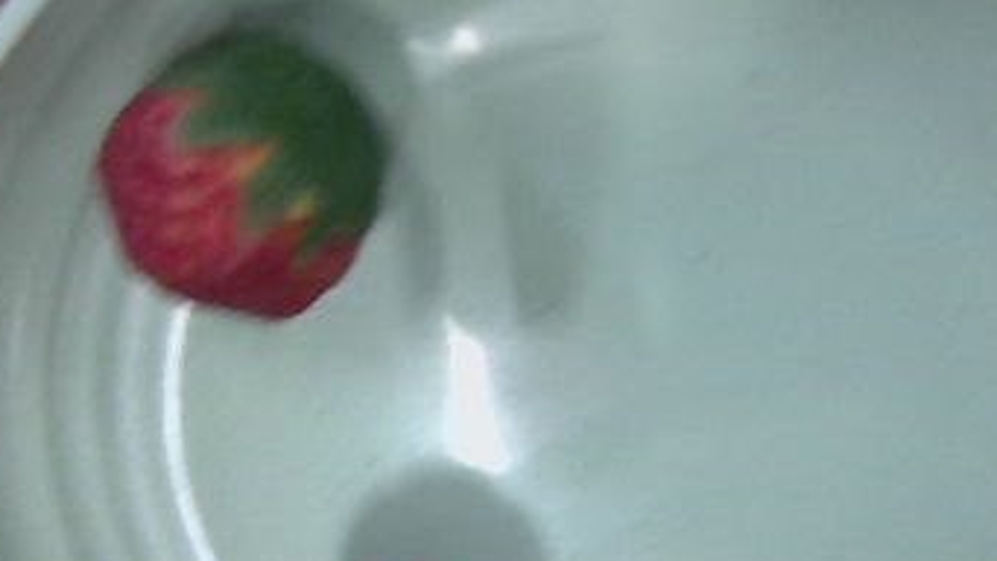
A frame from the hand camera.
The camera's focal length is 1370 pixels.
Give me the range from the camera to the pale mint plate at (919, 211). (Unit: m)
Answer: Measured from the camera, the pale mint plate at (919, 211) is 0.172 metres away.
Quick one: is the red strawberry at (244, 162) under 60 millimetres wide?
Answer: Yes
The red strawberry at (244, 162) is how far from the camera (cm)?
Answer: Along the camera's viewing axis, the red strawberry at (244, 162) is 14.5 centimetres out.
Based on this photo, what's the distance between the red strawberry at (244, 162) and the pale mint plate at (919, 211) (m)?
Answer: The Euclidean distance from the red strawberry at (244, 162) to the pale mint plate at (919, 211) measures 0.082 metres.
